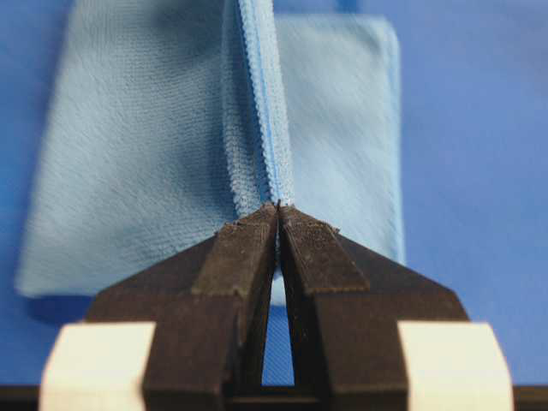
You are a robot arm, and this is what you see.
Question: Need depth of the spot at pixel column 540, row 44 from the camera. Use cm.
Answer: 28.9 centimeters.

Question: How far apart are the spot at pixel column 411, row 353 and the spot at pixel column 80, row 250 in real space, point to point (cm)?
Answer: 16.8 centimeters.

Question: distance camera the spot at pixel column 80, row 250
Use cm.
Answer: 21.9 centimeters.

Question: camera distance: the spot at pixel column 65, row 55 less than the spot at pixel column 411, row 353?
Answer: No.

